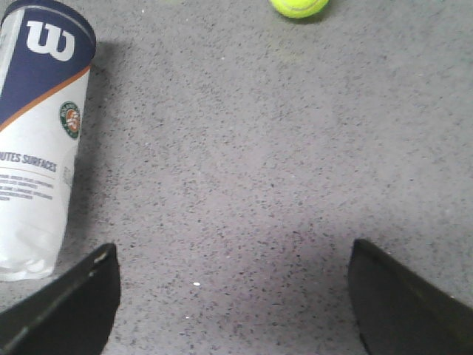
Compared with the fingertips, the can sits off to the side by 15cm left.
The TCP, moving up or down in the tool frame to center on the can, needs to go 6cm up.
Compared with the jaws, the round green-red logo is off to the left.
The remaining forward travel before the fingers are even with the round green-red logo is 20cm.
